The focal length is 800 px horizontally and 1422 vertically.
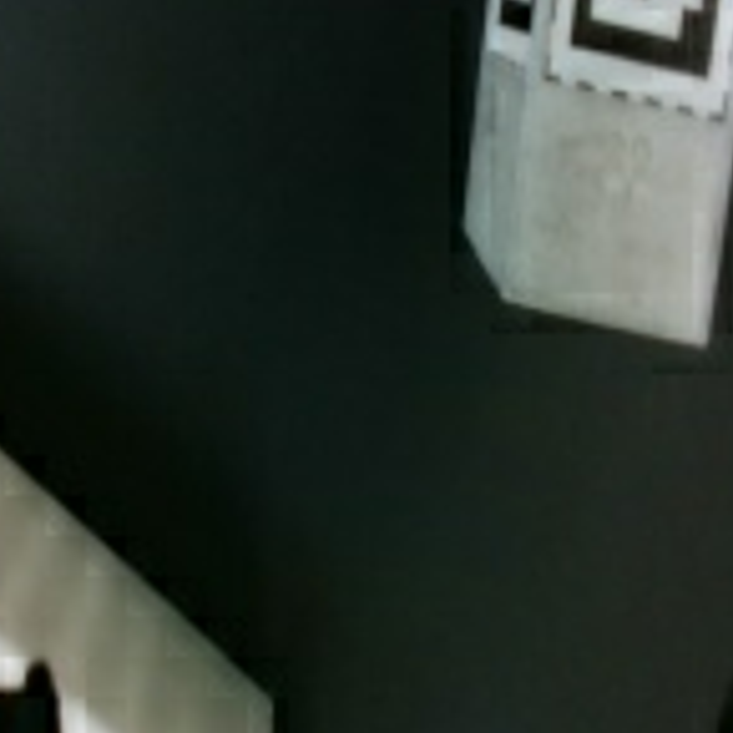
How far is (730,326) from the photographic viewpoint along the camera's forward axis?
0.15m

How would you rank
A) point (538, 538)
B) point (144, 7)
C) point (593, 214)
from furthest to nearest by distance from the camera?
point (538, 538), point (144, 7), point (593, 214)

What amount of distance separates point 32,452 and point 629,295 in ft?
0.34

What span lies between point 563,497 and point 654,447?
18mm

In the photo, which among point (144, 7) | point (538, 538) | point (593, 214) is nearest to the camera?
point (593, 214)

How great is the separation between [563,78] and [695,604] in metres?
0.08

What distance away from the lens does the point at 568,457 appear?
15.2cm

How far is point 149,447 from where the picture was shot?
0.474ft

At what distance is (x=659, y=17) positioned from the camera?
110 millimetres

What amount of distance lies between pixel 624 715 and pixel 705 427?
3.6 centimetres

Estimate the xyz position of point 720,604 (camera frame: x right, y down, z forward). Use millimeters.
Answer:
(69, 26, 159)

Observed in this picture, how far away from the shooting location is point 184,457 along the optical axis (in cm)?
14.5

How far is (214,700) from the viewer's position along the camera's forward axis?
5.55 inches

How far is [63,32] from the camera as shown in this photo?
0.435 ft

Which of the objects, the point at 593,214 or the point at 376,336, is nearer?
the point at 593,214

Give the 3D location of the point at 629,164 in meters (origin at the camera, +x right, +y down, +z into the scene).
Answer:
(0.036, -0.016, 0.112)

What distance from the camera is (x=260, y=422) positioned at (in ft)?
0.48

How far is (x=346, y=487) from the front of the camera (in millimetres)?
149

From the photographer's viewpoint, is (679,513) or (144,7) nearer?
(144,7)

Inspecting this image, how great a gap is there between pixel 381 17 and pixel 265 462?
0.05 m

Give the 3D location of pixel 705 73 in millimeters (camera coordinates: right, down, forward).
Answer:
(46, -23, 111)

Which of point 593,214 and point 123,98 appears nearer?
point 593,214
